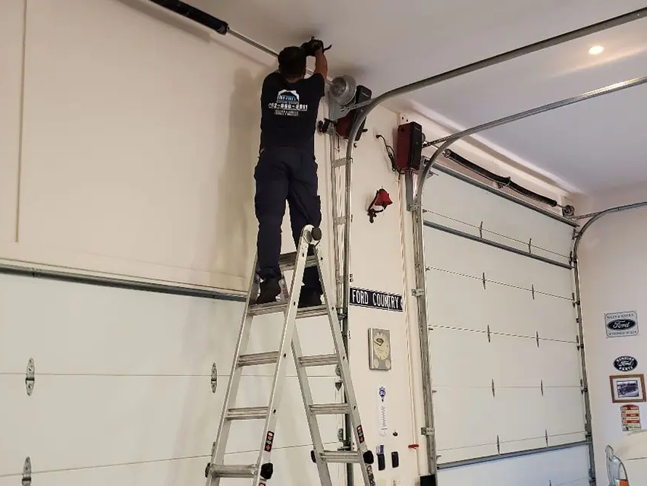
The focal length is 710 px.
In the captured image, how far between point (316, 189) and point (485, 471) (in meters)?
3.22

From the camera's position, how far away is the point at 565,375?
758 cm

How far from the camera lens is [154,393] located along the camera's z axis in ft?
11.7

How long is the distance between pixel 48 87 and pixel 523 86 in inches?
137

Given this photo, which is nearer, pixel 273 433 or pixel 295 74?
pixel 273 433

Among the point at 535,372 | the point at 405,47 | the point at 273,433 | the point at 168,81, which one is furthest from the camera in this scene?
the point at 535,372

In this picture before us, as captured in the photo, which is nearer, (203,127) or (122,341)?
(122,341)

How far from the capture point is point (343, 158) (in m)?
5.04

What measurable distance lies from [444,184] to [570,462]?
11.3ft

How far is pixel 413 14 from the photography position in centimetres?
426

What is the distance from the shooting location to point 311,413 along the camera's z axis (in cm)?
389

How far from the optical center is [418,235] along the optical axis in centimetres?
562

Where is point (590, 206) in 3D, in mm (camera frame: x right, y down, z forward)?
(3115, -429, 8251)

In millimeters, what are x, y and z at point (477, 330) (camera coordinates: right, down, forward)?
(1355, 771, 6239)

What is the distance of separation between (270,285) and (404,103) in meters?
2.40

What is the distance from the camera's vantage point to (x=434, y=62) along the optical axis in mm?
4905

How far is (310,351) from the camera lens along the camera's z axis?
14.6 feet

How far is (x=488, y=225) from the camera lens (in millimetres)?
6669

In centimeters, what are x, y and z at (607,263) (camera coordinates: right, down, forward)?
(321, 23, 801)

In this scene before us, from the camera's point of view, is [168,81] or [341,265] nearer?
[168,81]

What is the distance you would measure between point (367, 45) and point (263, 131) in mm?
1054

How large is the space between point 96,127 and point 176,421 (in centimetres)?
153

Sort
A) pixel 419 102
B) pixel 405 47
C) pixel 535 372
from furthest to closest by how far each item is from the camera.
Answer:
1. pixel 535 372
2. pixel 419 102
3. pixel 405 47
